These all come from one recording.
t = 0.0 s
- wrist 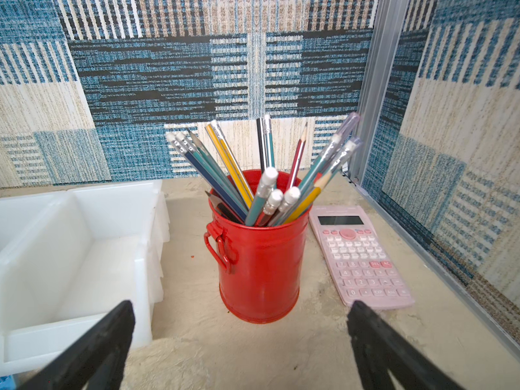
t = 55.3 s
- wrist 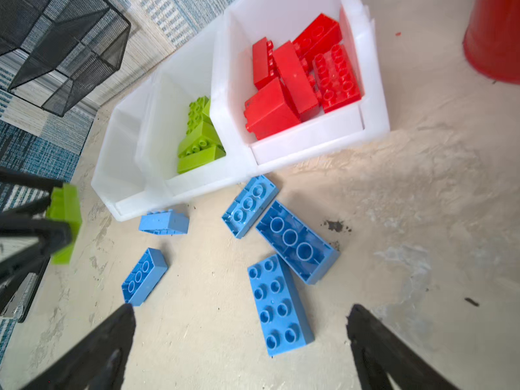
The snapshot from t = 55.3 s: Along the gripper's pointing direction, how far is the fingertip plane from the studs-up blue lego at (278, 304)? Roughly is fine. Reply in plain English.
The remaining forward travel before the fingers are even with the studs-up blue lego at (278, 304) is 51 millimetres.
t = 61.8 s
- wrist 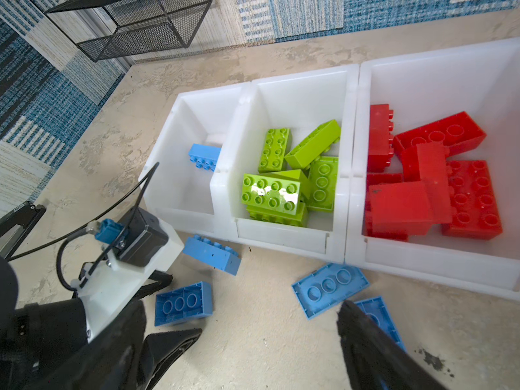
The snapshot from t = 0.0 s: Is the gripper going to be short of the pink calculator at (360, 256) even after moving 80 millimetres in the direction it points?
Yes.
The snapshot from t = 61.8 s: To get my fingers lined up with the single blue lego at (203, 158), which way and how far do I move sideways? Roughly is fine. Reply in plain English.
Relative to the jaws, the side-to-side position of the single blue lego at (203, 158) is 51 millimetres left.
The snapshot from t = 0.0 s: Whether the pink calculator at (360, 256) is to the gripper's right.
Yes.
